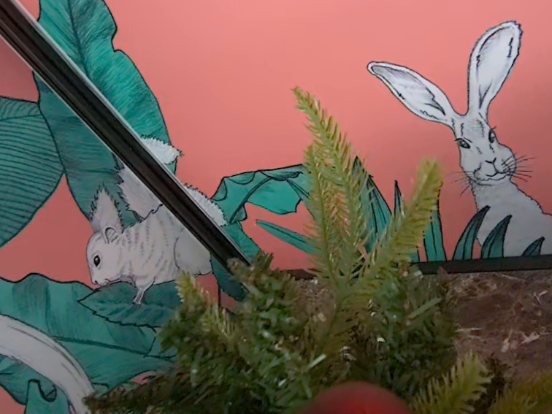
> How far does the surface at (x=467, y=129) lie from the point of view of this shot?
50.4 cm
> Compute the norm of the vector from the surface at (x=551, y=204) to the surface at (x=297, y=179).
33.7 cm
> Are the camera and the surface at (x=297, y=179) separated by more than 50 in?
no
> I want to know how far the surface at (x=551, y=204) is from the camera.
51.0 cm
